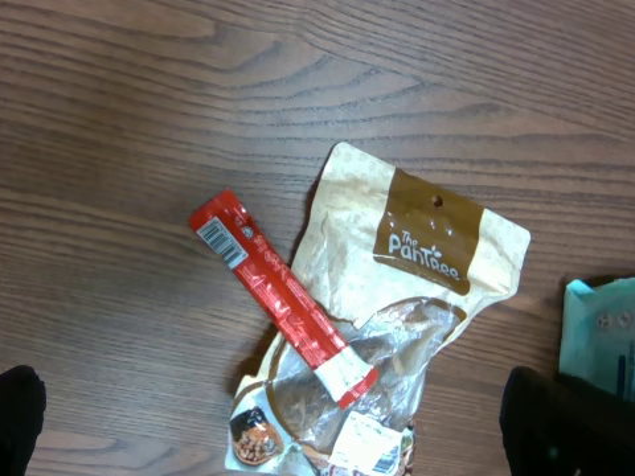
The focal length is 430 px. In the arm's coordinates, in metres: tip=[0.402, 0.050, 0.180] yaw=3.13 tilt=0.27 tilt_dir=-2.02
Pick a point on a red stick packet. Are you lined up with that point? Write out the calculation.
Red stick packet: at (221, 222)
Spot straight below the gripper: (232, 234)
Error right in the picture: about -0.007 m
Error up in the picture: about 0.007 m
Picture right, in the arm's axes = (cos(yaw), sin(yaw)) = (cos(3.13), sin(3.13)) = (-1.000, 0.012)
Picture up, in the arm's axes = (-sin(yaw), cos(yaw)) = (-0.012, -1.000)
Move = error right * picture right + error up * picture up = -0.007 * (-1.000, 0.012) + 0.007 * (-0.012, -1.000) = (0.007, -0.007) m
New position = tip + move = (0.402, 0.050) + (0.007, -0.007) = (0.409, 0.043) m
Distance to move = sqrt(0.007^2 + (-0.007)^2) = 0.010 m
Lined up (within 0.02 m)? 0.010 < 0.02, so yes
